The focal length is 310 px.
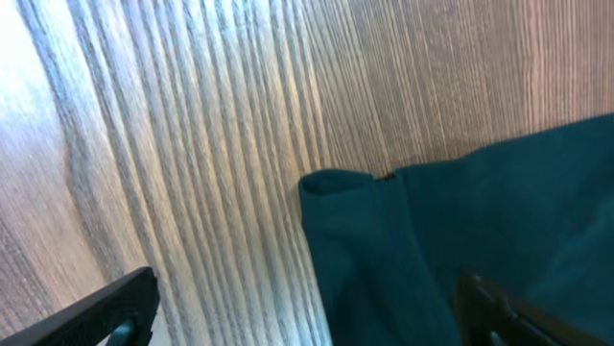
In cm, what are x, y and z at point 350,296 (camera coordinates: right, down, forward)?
(2.5, 7.0, 17.9)

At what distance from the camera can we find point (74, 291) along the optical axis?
145 mm

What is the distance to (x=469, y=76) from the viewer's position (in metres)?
0.170

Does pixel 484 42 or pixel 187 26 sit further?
pixel 484 42

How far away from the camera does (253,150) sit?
152 mm

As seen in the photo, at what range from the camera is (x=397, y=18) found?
0.508 ft

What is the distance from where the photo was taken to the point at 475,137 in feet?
0.584

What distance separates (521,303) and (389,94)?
115mm

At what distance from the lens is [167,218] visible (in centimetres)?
14.9

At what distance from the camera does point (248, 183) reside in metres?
0.154

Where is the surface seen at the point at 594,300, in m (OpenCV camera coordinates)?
(0.208, 0.092, 0.224)

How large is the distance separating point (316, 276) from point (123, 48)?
5.65 inches

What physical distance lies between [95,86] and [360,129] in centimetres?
12.2

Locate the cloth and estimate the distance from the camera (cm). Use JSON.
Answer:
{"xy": [460, 231], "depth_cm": 18.7}

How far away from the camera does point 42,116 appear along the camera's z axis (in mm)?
130

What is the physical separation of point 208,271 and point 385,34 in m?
0.149

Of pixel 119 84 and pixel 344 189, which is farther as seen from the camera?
pixel 344 189

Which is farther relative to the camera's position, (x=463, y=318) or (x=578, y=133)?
(x=578, y=133)
